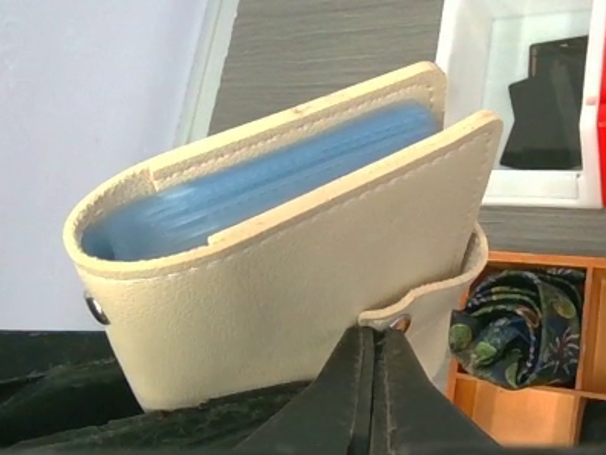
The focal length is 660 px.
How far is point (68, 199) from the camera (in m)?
0.656
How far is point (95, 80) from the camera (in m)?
0.668
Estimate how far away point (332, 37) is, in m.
0.633
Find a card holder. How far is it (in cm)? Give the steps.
Location: (337, 255)
Opposite edges: (106, 332), (482, 199)
Size in pixels = √((482 - 106)² + (332 - 199)²) = 399 px
Real size ≈ 7.2 cm
Distance from the camera = focal length · real size / size in pixels = 660 · 7.2 / 399 = 11.9 cm
